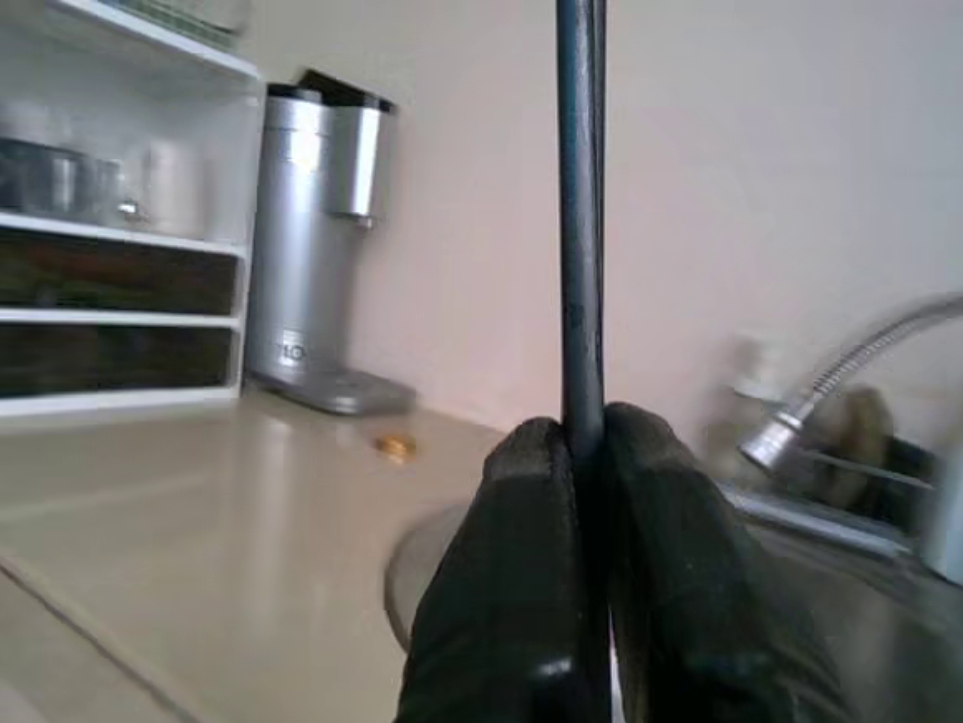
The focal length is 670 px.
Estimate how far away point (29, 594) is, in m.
0.339
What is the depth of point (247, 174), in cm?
76.9
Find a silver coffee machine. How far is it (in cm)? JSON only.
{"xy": [315, 249], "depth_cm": 83.8}
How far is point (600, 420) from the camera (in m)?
0.089
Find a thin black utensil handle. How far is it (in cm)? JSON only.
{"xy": [575, 198], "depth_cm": 9.0}
